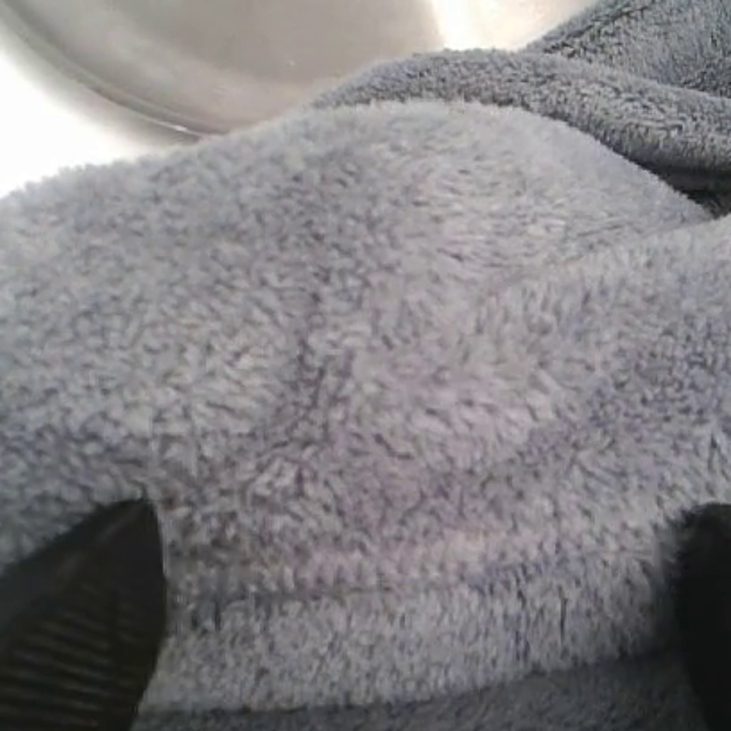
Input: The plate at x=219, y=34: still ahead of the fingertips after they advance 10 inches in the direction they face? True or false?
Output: false
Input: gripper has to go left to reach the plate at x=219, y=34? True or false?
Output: true
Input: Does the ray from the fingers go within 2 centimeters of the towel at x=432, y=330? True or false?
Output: false
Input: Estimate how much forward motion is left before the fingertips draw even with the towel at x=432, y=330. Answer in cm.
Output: Projected onto the approach axis, the distance from the fingertips to the towel at x=432, y=330 comes to 0.5 centimeters.
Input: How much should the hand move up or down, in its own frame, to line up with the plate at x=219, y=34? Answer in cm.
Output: In the gripper's frame, the vertical correction needed to align with the plate at x=219, y=34 is 7.3 centimeters up.
